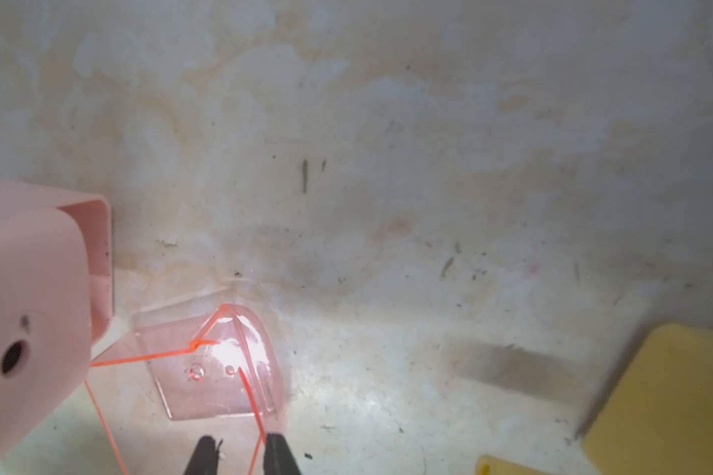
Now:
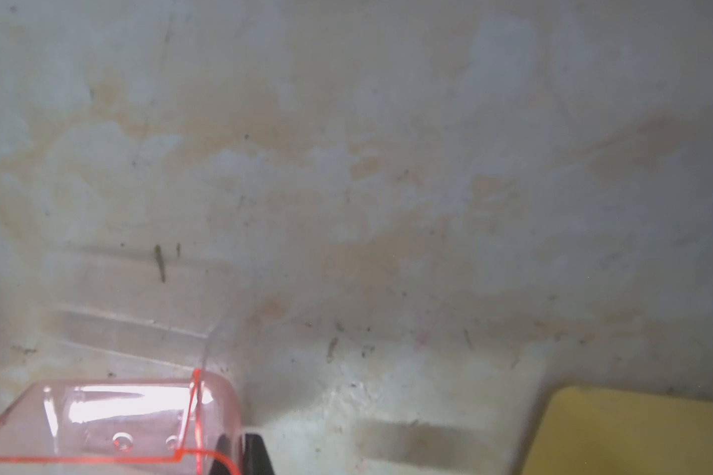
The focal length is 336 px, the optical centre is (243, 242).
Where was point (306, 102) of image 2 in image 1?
[468, 41]
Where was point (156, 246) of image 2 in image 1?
[304, 161]
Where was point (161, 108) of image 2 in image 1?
[336, 37]
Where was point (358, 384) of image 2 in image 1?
[464, 305]
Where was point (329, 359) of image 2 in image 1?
[441, 278]
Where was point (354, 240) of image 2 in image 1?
[486, 170]
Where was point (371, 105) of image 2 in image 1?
[529, 48]
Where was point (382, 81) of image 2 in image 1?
[543, 27]
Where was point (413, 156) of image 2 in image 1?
[558, 97]
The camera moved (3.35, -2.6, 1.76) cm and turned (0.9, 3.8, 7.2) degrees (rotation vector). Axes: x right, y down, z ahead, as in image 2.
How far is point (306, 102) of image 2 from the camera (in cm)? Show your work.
In image 1: (468, 41)
Lens distortion: small, but non-square pixels can throw off triangulation
Depth ≈ 7.8 cm
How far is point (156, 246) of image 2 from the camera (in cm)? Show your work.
In image 1: (304, 161)
Lens distortion: small
Corrected for the turn = (304, 161) rotated by (-0.9, -3.8, -7.2) degrees = (271, 162)
Disparity in x = 271 - 156 = 115 px
Pixels from centre = 271 - 243 = 28 px
Depth = (focal length · move right - pixels from centre · move ahead) / disparity = (336 · 3.35 - 28 · 1.76) / 115 = (1125.6 - 49.28) / 115 = 1076.32 / 115 = 9.4 cm
